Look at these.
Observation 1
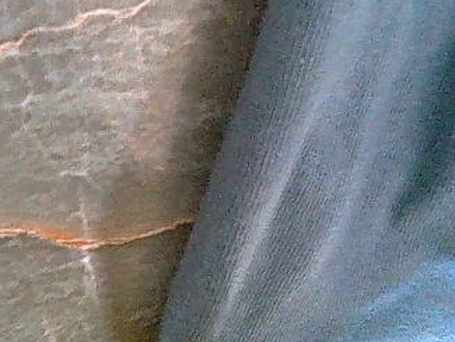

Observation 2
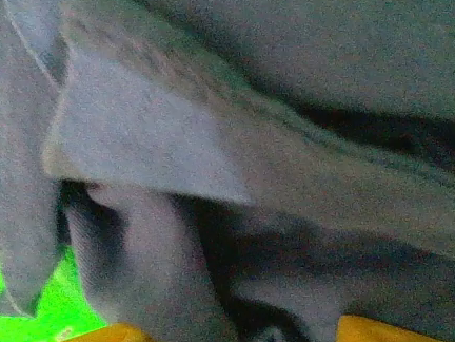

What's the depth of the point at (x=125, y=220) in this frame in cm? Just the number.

8.9

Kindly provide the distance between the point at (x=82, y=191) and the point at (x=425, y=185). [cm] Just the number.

7.5

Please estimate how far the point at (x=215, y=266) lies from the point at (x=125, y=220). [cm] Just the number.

2.2

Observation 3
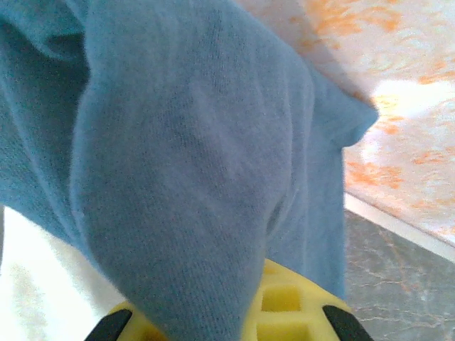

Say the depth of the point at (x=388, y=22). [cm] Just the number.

14.1

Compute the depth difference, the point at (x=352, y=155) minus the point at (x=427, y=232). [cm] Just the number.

-6.9

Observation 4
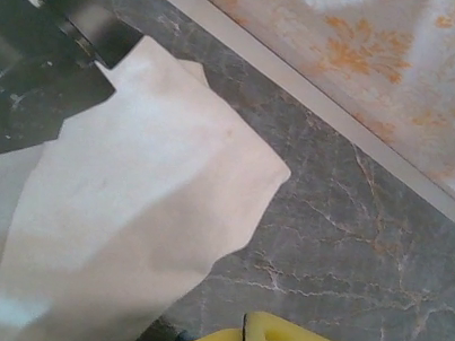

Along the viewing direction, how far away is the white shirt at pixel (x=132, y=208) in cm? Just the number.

16.5

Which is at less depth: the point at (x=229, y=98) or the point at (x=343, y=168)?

point at (x=229, y=98)

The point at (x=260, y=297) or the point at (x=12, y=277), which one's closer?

point at (x=12, y=277)

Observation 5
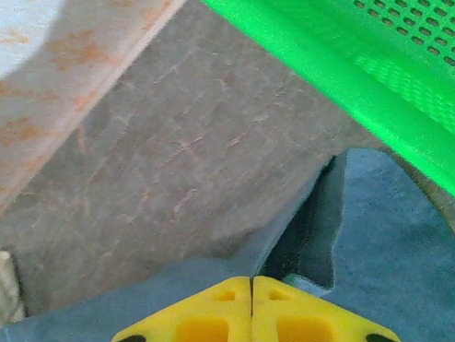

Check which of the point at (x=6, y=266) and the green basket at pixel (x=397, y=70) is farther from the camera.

point at (x=6, y=266)

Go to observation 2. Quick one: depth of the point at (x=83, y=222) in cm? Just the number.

9.7

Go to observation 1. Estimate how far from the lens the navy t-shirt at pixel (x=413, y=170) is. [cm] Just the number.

9.4

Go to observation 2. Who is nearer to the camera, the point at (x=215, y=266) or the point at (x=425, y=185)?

point at (x=425, y=185)

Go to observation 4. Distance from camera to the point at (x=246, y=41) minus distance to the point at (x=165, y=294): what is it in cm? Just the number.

7.2

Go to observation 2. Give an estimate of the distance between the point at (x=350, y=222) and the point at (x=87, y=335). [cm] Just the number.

5.4

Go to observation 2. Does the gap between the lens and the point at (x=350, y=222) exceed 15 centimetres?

No

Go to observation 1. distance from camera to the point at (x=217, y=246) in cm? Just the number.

7.8

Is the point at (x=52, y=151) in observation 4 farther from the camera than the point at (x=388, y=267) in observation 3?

No

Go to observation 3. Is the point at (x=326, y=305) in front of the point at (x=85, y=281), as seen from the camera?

Yes

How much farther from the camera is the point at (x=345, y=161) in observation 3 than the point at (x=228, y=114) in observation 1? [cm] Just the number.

19.5

